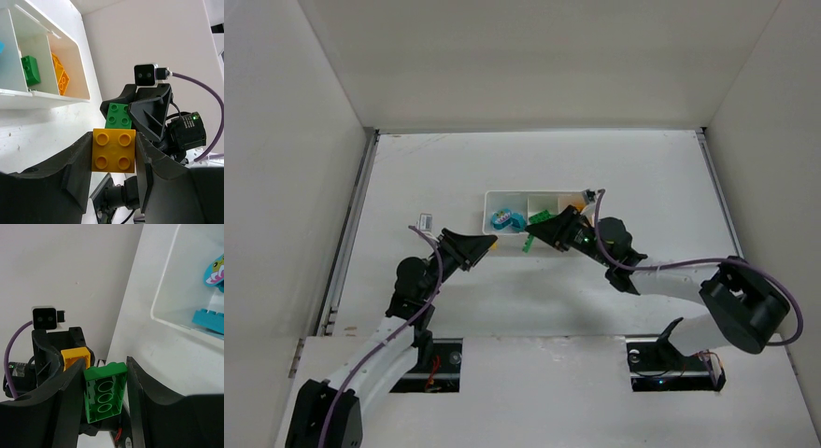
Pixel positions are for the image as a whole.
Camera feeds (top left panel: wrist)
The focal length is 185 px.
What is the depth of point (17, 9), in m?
0.259
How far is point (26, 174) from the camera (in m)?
0.064
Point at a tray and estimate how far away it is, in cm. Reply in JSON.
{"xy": [43, 96], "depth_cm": 23.9}
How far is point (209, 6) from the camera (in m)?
1.070
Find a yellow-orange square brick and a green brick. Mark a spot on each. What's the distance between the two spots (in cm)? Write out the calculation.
Yellow-orange square brick: at (114, 150), depth ≈ 13.4 cm
Green brick: at (30, 70), depth ≈ 31.9 cm
Difference across the image ≈ 18.8 cm
Depth difference = 31.9 − 13.4 = 18.5 cm
Total distance = √(difference across the image² + depth difference²) = √(18.8² + 18.5²) = 26.4 cm
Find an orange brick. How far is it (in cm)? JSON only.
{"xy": [61, 77], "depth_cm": 37.4}
